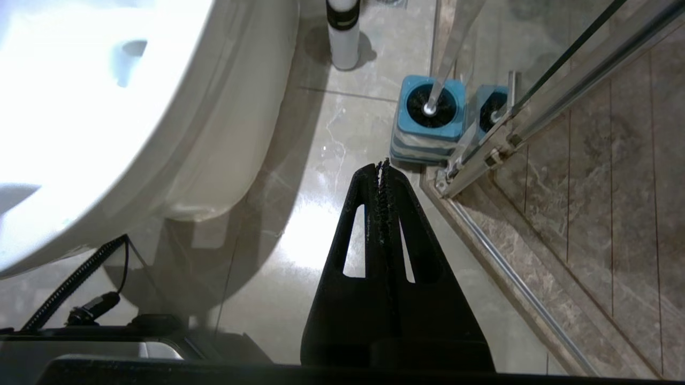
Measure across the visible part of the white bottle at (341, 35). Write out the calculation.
Physical size ≈ 5.7 cm
Endpoints: (328, 35), (358, 35)
Size in pixels = 358 − 328 = 30 px
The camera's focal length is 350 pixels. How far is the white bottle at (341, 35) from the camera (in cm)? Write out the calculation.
Depth = focal length × physical size / size in pixels = 350 × 5.7 / 30 = 66.5 cm
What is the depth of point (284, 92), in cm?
74.4
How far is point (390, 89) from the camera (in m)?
0.736
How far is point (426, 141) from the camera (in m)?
0.546
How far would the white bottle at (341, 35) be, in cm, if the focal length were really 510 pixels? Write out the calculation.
Depth = focal length × physical size / size in pixels = 510 × 5.7 / 30 = 96.9 cm
